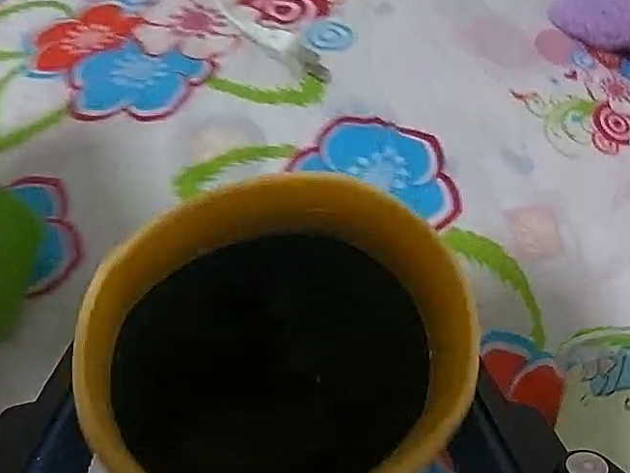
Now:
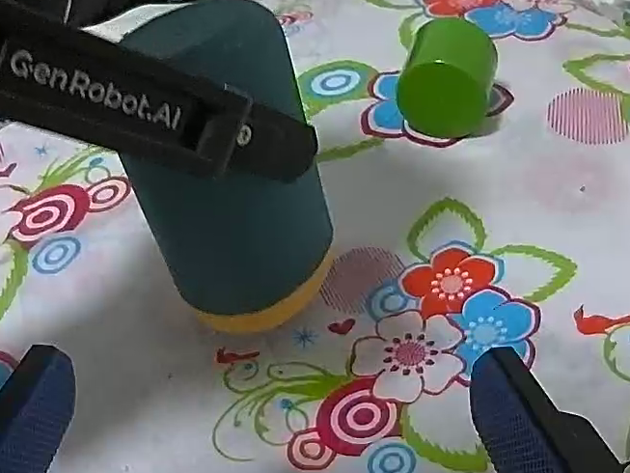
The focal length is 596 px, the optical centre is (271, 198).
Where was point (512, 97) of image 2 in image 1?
[81, 253]
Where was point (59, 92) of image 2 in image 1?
moved
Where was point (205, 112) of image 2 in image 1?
moved
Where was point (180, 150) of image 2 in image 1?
moved
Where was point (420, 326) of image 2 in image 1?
out of view
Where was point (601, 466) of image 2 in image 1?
on the gripper
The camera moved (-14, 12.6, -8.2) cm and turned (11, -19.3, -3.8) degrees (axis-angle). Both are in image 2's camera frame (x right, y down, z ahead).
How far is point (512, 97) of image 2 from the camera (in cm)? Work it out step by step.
Match in image 1: (81, 253)
Lens distortion: too large to triangulate
Depth ≈ 32.5 cm
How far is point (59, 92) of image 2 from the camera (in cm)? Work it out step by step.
Match in image 1: it moved, so can't triangulate
Depth ≈ 9.1 cm
